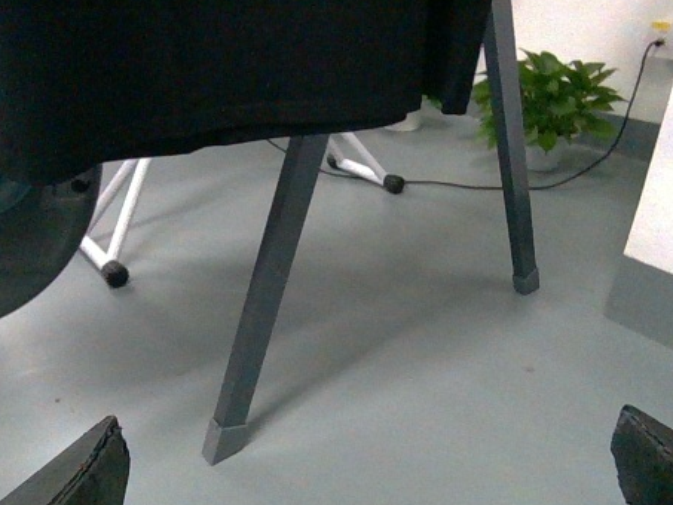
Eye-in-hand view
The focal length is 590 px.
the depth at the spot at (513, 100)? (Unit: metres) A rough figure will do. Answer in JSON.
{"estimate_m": 0.88}
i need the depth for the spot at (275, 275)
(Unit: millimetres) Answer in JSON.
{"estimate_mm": 641}
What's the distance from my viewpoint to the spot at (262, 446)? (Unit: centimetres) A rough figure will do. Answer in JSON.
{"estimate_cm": 80}
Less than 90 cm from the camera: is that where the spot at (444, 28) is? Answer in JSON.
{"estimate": true}
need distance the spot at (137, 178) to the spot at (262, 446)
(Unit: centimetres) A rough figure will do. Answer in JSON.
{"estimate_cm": 63}
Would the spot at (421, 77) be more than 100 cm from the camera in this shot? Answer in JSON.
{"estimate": false}
